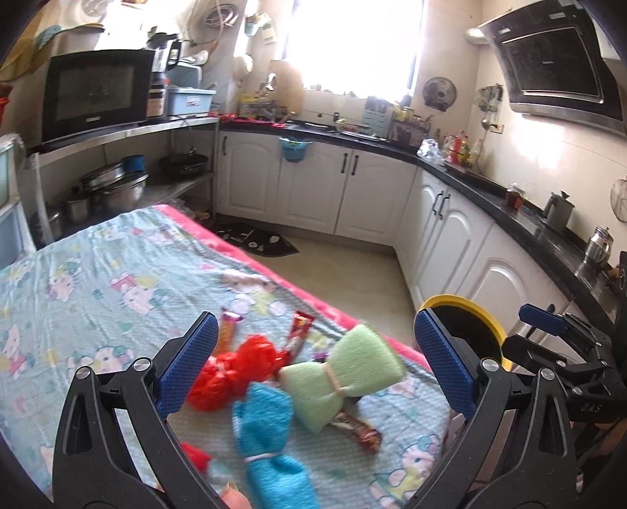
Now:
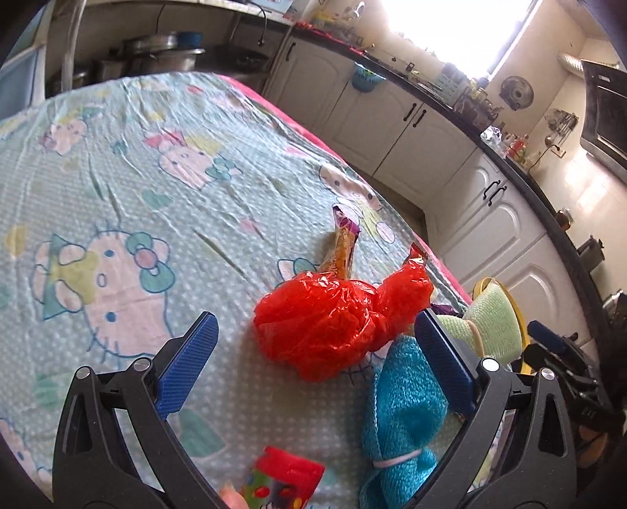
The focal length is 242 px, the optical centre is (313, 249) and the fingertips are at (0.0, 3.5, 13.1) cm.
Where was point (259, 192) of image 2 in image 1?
[180, 308]
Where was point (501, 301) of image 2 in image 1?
[361, 338]
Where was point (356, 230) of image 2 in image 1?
[235, 320]
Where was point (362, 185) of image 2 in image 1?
[256, 277]
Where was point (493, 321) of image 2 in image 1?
[349, 358]
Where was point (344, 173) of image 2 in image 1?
[242, 272]
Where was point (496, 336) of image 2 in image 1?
[354, 370]
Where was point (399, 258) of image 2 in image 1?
[288, 325]
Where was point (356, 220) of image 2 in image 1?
[246, 309]
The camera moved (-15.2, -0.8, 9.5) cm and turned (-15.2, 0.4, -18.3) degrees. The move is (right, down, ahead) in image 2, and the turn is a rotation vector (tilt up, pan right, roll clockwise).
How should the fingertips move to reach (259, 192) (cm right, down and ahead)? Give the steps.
In image 1: (180, 308)
Lens distortion: too large to triangulate
Depth ≈ 22.1 cm
Right of the camera ≈ -5.1 cm
Down from the camera ≈ -5.4 cm
From the fingertips = (right, down, depth) - fingertips = (-5.1, -5.4, 22.1) - (0.0, 3.5, 13.1) = (-5.1, -8.9, 9.0) cm
Between the fingers? no
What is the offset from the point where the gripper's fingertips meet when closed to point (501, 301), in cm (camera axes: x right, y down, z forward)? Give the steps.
In image 1: (361, 338)
Lens distortion: too large to triangulate
Depth ≈ 17.6 cm
Right of the camera ≈ 18.1 cm
Down from the camera ≈ 5.0 cm
From the fingertips = (right, down, depth) - fingertips = (18.1, 5.0, 17.6) - (0.0, 3.5, 13.1) = (18.1, 1.5, 4.5) cm
Between the fingers? no
